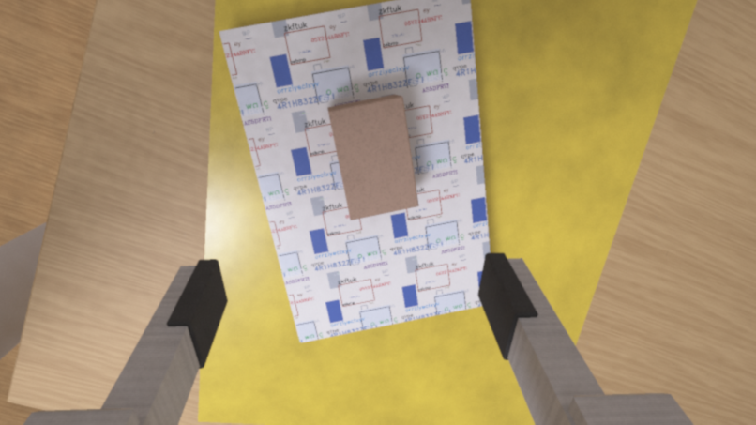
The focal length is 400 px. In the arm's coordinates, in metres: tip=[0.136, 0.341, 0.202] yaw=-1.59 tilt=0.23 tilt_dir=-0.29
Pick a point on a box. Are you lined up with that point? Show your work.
Box: pixel (374, 156)
Going straight down, the gripper lands at: (337, 176)
Offset right in the image: about 0.023 m
Offset up in the image: about 0.019 m
Image right, in the arm's axes = (cos(yaw), sin(yaw)) = (cos(-1.59), sin(-1.59)) = (-0.019, -1.000)
Image up, in the arm's axes = (-sin(yaw), cos(yaw)) = (1.000, -0.019)
Move = offset right * image right + offset up * image up = 0.023 * (-0.019, -1.000) + 0.019 * (1.000, -0.019) = (0.019, -0.023) m
Target = tip + move = (0.136, 0.341) + (0.019, -0.023) = (0.155, 0.318) m
Distance to move = sqrt(0.019^2 + (-0.023)^2) = 0.030 m
Lined up (within 0.02 m)? 0.030 >= 0.02, so no
